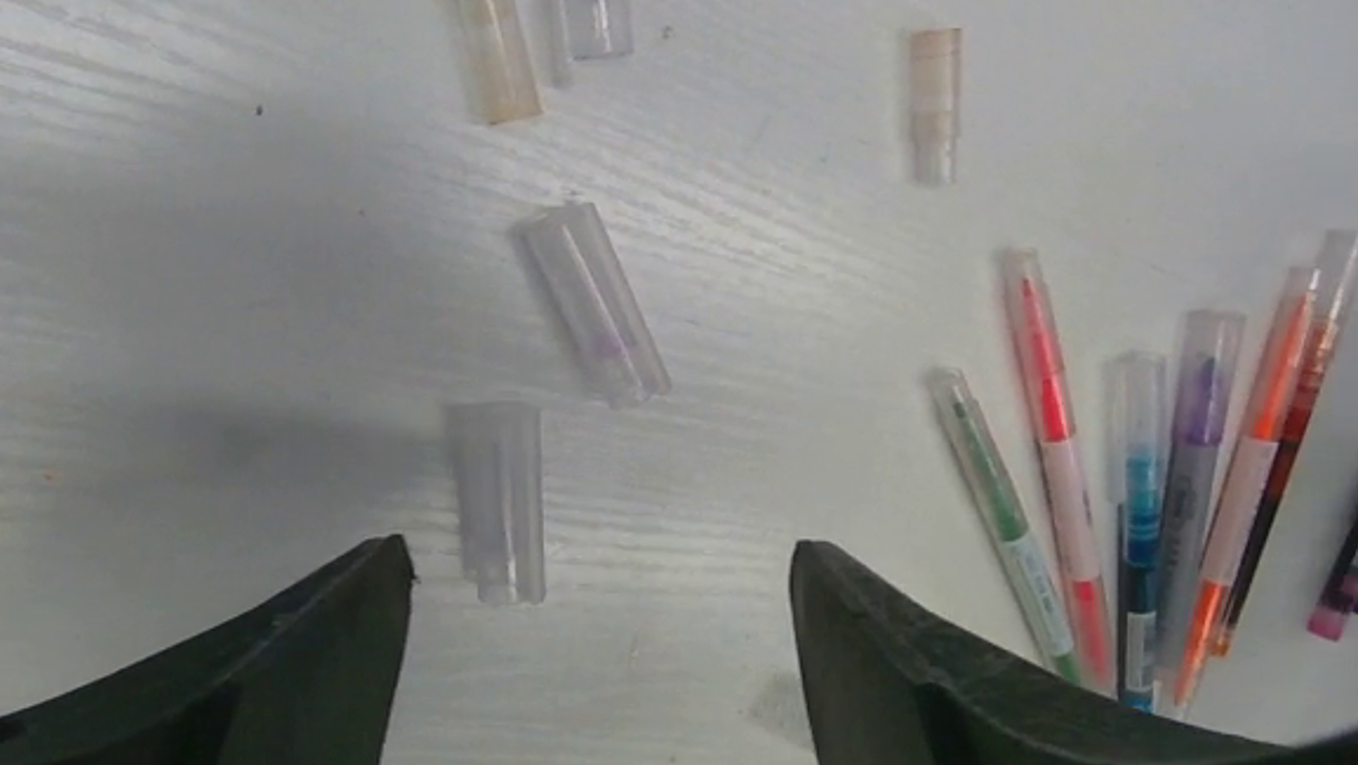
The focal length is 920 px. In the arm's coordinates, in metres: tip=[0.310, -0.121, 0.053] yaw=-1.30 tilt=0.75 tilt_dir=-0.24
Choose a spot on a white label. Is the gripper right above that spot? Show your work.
White label: pixel (1060, 455)
Going straight down, the gripper lands at: (516, 487)
Error right in the picture ≈ 0.150 m
Error up in the picture ≈ -0.009 m (measured in the arm's xy plane; from this camera angle, the point appears above the landing spot)
Picture right, in the arm's axes = (cos(yaw), sin(yaw)) = (cos(-1.30), sin(-1.30)) = (0.267, -0.964)
Picture up, in the arm's axes = (-sin(yaw), cos(yaw)) = (0.964, 0.267)
Move = error right × picture right + error up × picture up = 0.150 × (0.267, -0.964) + (-0.009) × (0.964, 0.267) = (0.031, -0.147) m
New position = tip + move = (0.310, -0.121) + (0.031, -0.147) = (0.341, -0.268) m
Length of the move = √(0.031² + (-0.147)²) = 0.150 m
Lined up (within 0.02 m)? 0.150 ≥ 0.02, so no
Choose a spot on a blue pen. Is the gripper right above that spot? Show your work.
Blue pen: pixel (1137, 396)
Going straight down, the gripper lands at: (516, 487)
Error right in the picture ≈ 0.183 m
Error up in the picture ≈ 0.003 m
Picture right, in the arm's axes = (cos(yaw), sin(yaw)) = (cos(-1.30), sin(-1.30)) = (0.267, -0.964)
Picture up, in the arm's axes = (-sin(yaw), cos(yaw)) = (0.964, 0.267)
Move = error right × picture right + error up × picture up = 0.183 × (0.267, -0.964) + 0.003 × (0.964, 0.267) = (0.052, -0.176) m
New position = tip + move = (0.310, -0.121) + (0.052, -0.176) = (0.362, -0.297) m
Length of the move = √(0.052² + (-0.176)²) = 0.184 m
Lined up (within 0.02 m)? 0.184 ≥ 0.02, so no
